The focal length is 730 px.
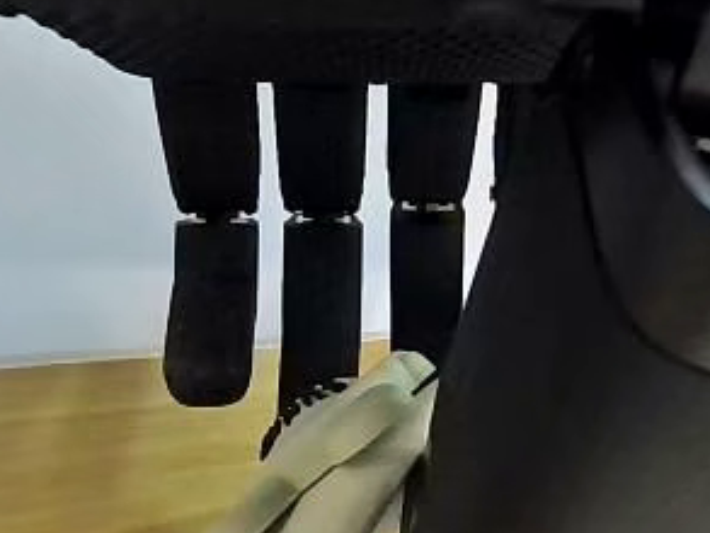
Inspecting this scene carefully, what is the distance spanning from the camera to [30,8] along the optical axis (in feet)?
0.209

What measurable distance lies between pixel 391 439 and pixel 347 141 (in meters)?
0.057

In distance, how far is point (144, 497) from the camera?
0.625ft

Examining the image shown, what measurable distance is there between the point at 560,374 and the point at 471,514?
0.022 m

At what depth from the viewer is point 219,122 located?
133 millimetres

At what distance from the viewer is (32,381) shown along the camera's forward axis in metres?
0.173

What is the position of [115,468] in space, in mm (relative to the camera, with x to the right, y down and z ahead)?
(-59, 49, 186)

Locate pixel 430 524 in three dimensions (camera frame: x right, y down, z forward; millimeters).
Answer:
(9, 30, 86)

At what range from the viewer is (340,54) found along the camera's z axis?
0.239 ft

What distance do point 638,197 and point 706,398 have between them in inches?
0.74

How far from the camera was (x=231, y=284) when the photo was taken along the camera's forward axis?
0.148 metres

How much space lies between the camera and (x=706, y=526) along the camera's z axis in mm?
70

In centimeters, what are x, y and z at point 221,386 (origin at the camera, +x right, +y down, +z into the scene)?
(-2.7, 2.4, 15.3)

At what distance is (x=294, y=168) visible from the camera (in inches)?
5.70

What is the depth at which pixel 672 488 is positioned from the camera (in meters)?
0.067

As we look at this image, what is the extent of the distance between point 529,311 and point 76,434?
14.4 centimetres

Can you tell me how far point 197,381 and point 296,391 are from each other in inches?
0.86

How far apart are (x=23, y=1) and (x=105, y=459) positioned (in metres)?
0.143
